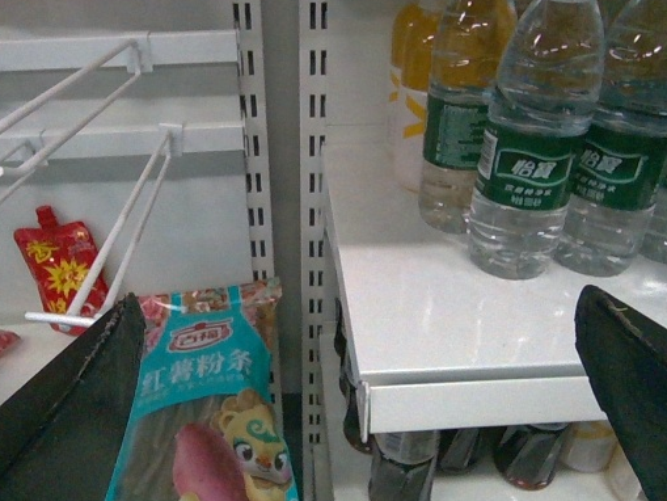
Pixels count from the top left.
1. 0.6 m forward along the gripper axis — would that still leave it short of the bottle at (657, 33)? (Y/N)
N
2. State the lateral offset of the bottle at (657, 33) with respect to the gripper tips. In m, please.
right by 0.205
